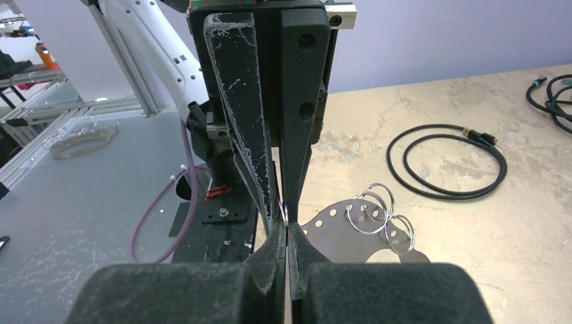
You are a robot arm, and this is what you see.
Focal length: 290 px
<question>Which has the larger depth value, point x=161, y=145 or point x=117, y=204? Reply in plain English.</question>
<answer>Point x=161, y=145.</answer>
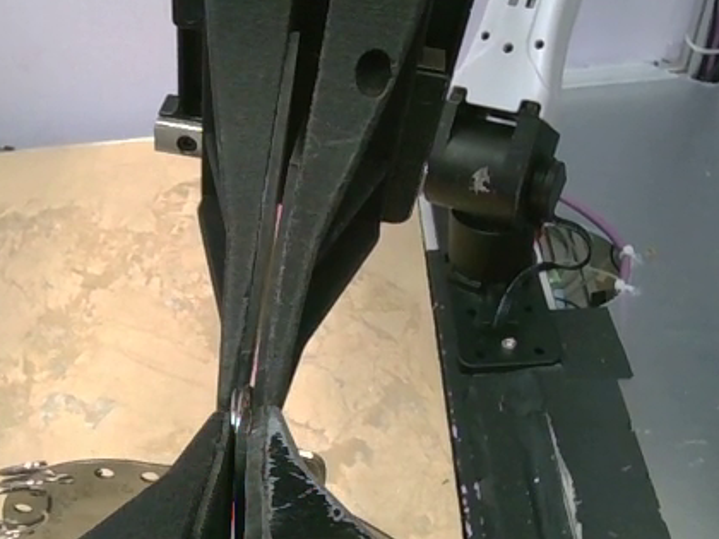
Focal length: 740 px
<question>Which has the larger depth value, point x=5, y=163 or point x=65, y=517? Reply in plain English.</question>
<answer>Point x=5, y=163.</answer>
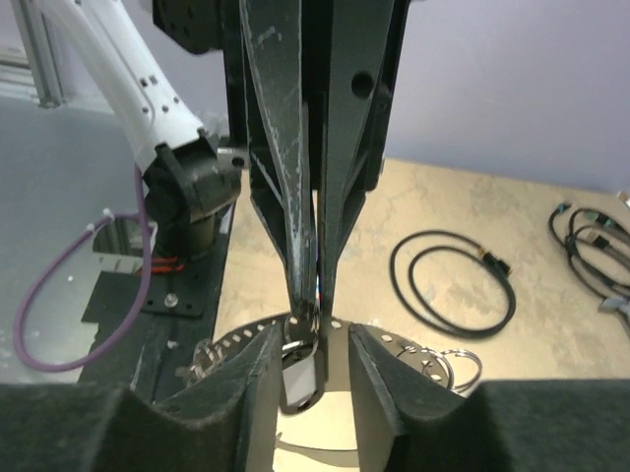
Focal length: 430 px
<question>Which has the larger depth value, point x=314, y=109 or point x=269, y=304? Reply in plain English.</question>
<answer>Point x=269, y=304.</answer>
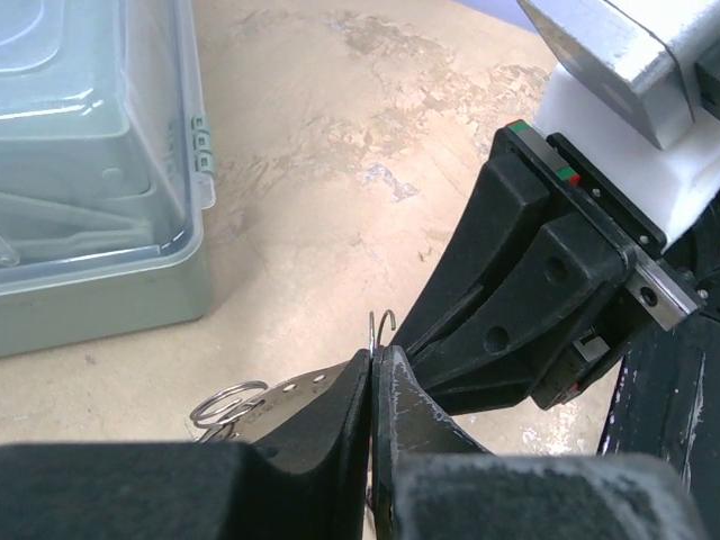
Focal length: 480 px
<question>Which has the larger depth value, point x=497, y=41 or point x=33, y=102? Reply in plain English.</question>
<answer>Point x=497, y=41.</answer>
